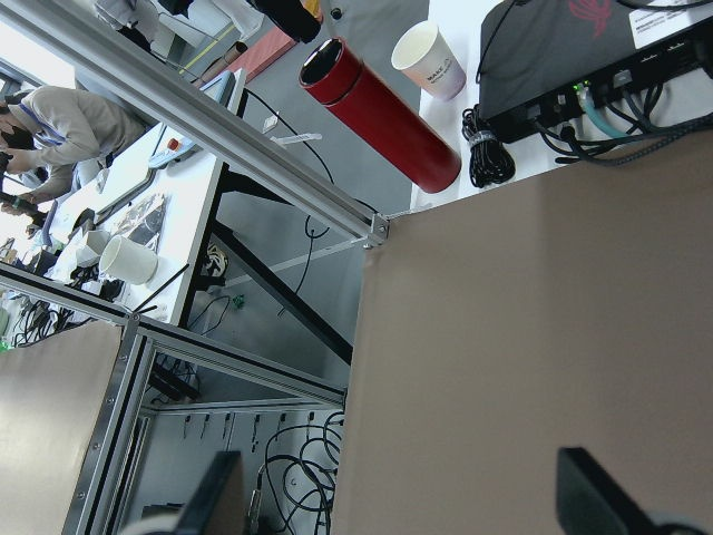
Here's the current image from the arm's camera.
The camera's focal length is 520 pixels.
point (364, 400) camera range:
53.3 cm
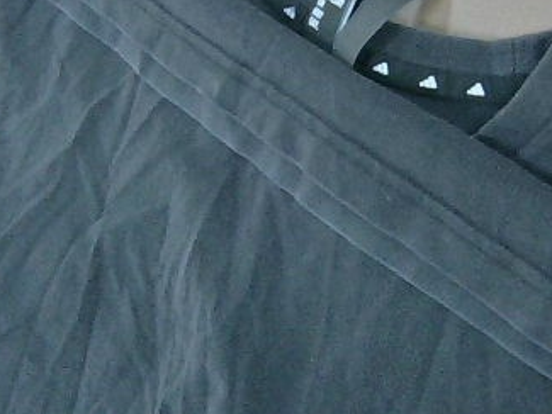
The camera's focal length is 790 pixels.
point (428, 85) camera range:
28.6 cm
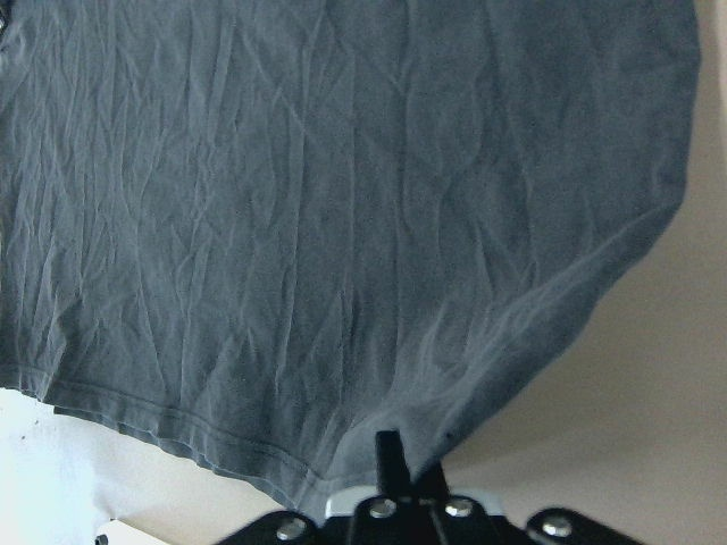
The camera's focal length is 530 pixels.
the fabric at (342, 227) camera range:
28.7 cm
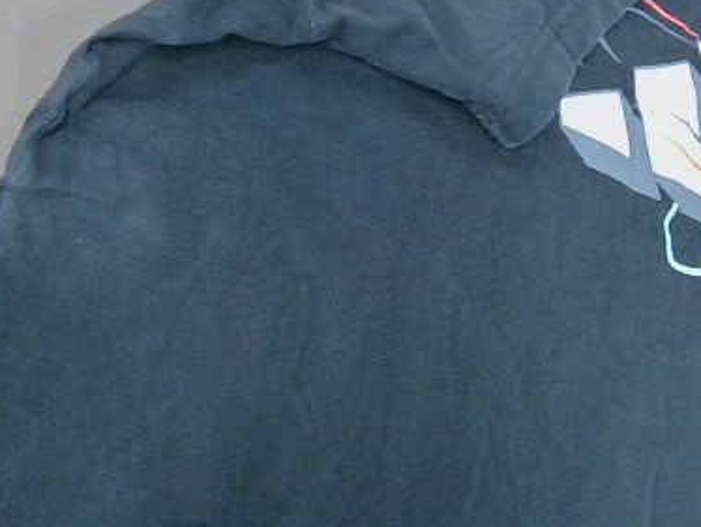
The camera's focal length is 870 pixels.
the cloth at (364, 385) camera range:
32.2 cm
